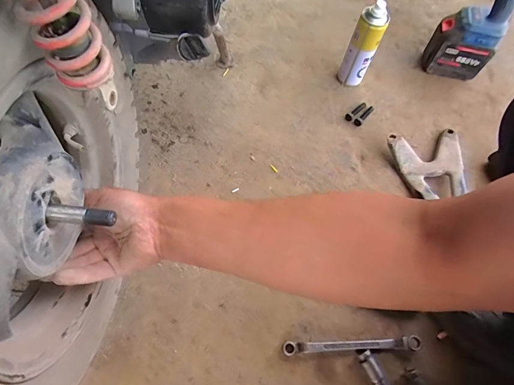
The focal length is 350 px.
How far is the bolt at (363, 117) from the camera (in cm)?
69.2
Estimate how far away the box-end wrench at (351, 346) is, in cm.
49.2
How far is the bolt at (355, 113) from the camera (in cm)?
69.8
